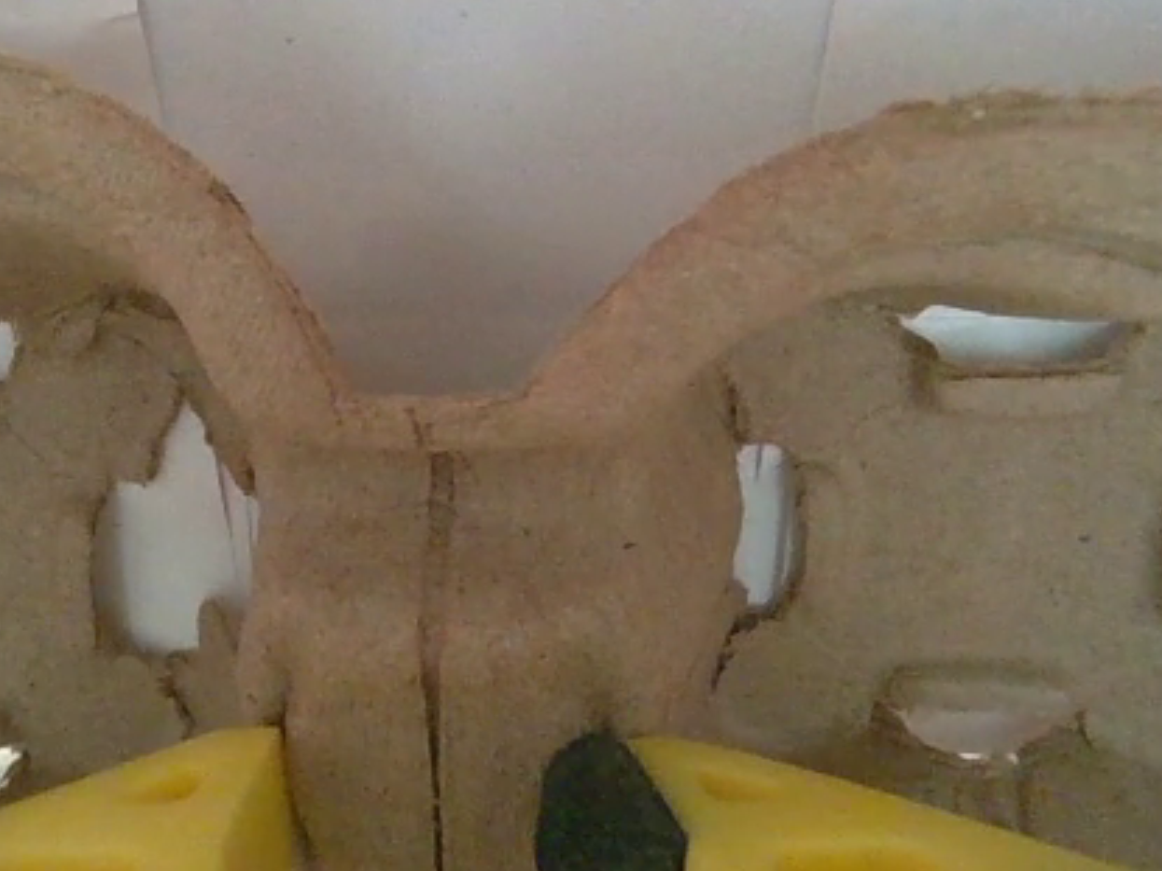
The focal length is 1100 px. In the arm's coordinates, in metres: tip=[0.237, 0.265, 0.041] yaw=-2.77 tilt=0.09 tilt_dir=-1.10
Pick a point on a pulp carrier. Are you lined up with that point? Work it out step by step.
Pulp carrier: at (393, 642)
Going straight down, the gripper lands at: (452, 780)
Offset right in the image ≈ -0.005 m
Offset up in the image ≈ 0.016 m
Image right, in the arm's axes = (cos(yaw), sin(yaw)) = (cos(-2.77), sin(-2.77)) = (-0.932, -0.363)
Image up, in the arm's axes = (-sin(yaw), cos(yaw)) = (0.363, -0.932)
Move = offset right × image right + offset up × image up = -0.005 × (-0.932, -0.363) + 0.016 × (0.363, -0.932) = (0.010, -0.013) m
Goal = tip + move = (0.237, 0.265) + (0.010, -0.013) = (0.247, 0.252) m
Distance to move = √(0.010² + (-0.013)²) = 0.016 m
Lined up (within 0.02 m)? 0.016 < 0.02, so yes
